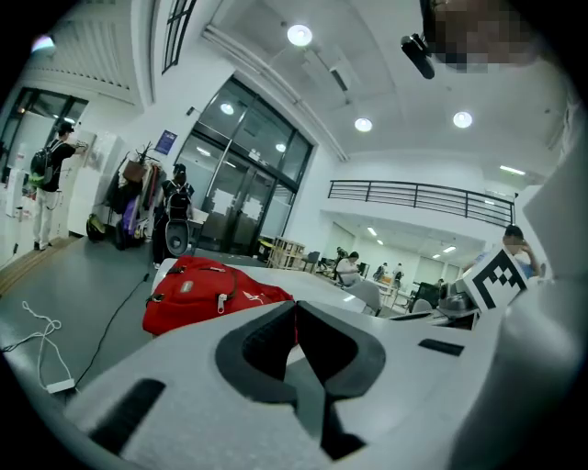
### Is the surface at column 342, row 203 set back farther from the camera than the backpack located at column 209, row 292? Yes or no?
yes

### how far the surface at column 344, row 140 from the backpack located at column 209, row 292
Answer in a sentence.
I get 5.78 m.

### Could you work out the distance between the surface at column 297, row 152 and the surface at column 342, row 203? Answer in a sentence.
I'd say 2.34 m.

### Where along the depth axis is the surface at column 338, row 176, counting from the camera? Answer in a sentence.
Its depth is about 5.09 m.

